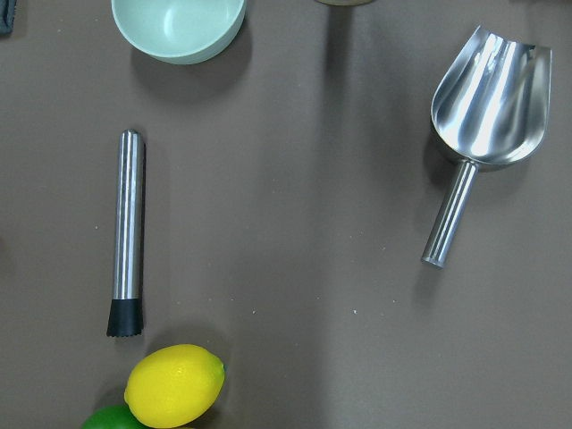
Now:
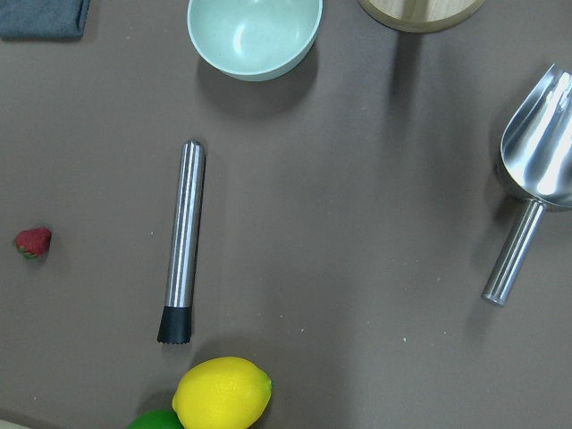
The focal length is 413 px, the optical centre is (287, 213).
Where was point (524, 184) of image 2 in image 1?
[457, 147]
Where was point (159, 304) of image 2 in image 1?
[107, 298]
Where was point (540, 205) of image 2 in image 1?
[472, 165]
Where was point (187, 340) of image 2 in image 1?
[137, 332]
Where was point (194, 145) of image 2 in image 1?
[131, 134]
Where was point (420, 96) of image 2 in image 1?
[355, 68]
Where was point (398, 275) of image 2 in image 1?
[344, 248]
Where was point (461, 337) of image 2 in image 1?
[409, 303]
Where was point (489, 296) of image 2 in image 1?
[427, 259]
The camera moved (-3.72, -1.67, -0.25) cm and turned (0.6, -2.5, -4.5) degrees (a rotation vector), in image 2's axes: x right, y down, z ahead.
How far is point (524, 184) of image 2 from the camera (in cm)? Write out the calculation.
Same point in image 1: (457, 147)
Lens distortion: small
Corrected for the turn = (457, 147) rotated by (-0.6, 2.5, 4.5) degrees = (483, 165)
Shift in x = 483 − 524 = -41 px
Pixels from centre = 483 − 287 = 196 px
Depth = (focal length × move right − pixels from centre × move ahead) / shift = (413 × (-3.72) − 196 × (-0.25)) / (-41) = (-1536.36 − (-49)) / (-41) = -1487.36 / (-41) = 36.3 cm
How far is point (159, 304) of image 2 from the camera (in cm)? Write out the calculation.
Same point in image 1: (107, 298)
Lens distortion: small
Corrected for the turn = (107, 298) rotated by (-0.6, 2.5, 4.5) degrees = (122, 287)
Shift in x = 122 − 159 = -37 px
Pixels from centre = 122 − 287 = -165 px
Depth = (focal length × move right − pixels from centre × move ahead) / shift = (413 × (-3.72) − (-165) × (-0.25)) / (-37) = (-1536.36 − 41.25) / (-37) = -1577.61 / (-37) = 42.6 cm
